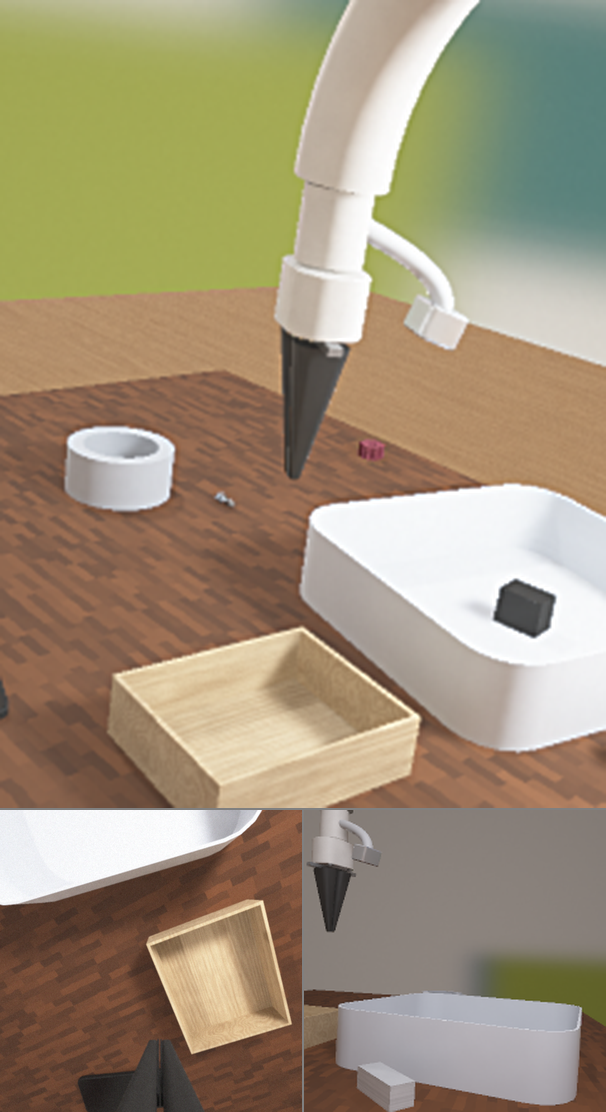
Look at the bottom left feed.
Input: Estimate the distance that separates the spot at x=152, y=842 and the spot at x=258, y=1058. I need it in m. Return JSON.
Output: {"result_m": 0.334}
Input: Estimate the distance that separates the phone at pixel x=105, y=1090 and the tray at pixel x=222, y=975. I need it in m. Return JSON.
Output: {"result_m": 0.258}
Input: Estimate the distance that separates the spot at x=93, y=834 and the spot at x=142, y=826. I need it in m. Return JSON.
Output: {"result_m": 0.055}
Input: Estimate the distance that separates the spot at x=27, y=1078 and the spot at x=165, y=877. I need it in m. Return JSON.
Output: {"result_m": 0.376}
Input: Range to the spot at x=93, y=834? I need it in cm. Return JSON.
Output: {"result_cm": 23.7}
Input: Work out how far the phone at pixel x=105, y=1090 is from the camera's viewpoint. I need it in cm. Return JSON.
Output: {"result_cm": 34.0}
